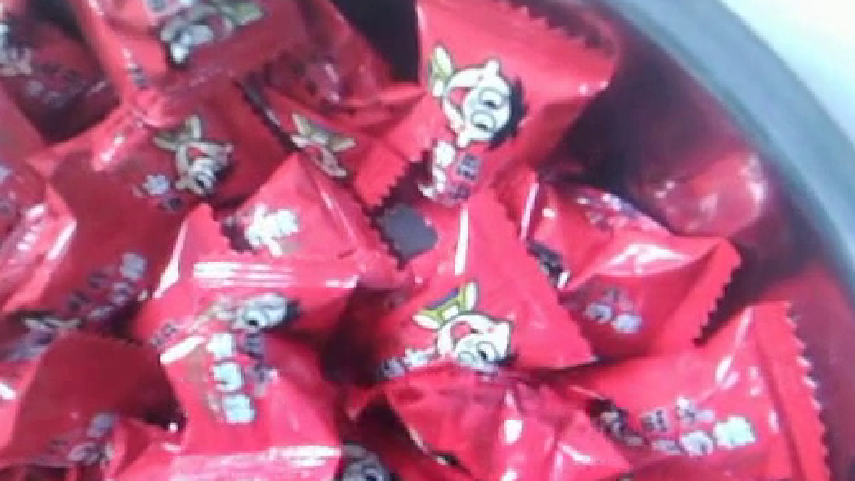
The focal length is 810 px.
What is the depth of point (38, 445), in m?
0.125
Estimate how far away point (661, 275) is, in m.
0.120
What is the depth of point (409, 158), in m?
0.131
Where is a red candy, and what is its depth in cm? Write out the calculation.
Pixel: (640, 285)
Edge pixels: (523, 241), (706, 315)
Span in the image = √((706 - 523)² + (315 - 241)²) = 197 px
True span ≈ 2.9 cm
Distance from the camera = focal length × true span / span in the image = 810 × 2.9 / 197 = 11.9 cm
